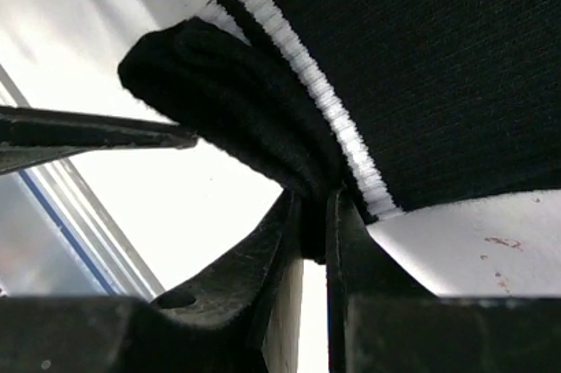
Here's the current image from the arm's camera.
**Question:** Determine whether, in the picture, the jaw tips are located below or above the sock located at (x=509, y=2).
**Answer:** below

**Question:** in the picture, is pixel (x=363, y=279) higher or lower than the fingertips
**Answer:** lower

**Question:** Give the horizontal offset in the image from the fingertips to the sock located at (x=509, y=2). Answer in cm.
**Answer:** 3.5cm to the right

